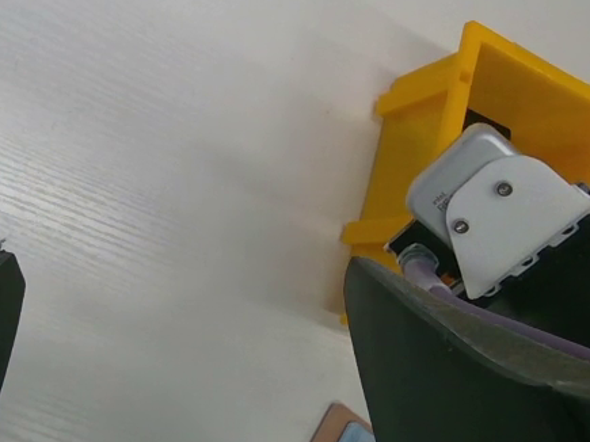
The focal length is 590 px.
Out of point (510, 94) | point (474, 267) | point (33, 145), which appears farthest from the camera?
point (510, 94)

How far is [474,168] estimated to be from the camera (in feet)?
0.73

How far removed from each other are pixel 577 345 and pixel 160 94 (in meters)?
0.24

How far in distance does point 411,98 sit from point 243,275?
0.487ft

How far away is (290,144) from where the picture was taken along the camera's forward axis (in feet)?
1.23

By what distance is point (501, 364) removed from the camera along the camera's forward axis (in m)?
0.08

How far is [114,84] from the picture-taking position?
323 mm

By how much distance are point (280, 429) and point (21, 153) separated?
217 millimetres

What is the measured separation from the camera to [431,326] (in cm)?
9.9

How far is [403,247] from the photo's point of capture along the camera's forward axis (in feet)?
0.78

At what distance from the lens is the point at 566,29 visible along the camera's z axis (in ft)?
1.63

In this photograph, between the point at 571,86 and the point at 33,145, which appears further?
the point at 571,86

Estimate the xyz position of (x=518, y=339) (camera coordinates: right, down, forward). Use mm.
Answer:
(34, 18, 98)

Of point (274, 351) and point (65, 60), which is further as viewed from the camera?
point (274, 351)

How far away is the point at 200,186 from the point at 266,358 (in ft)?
0.36

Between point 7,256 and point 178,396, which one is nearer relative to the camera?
point 7,256

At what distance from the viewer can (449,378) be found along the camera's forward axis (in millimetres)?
91

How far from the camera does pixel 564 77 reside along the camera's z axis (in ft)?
1.22

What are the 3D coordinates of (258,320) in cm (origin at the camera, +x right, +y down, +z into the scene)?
(-2.3, 5.9, 35.4)

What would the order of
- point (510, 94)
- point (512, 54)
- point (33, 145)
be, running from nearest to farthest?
point (33, 145) → point (512, 54) → point (510, 94)

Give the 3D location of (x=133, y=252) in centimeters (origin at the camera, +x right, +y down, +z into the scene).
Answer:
(-9.1, 1.8, 32.1)

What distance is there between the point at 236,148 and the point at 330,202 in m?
0.07

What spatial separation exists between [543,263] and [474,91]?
17.2 cm
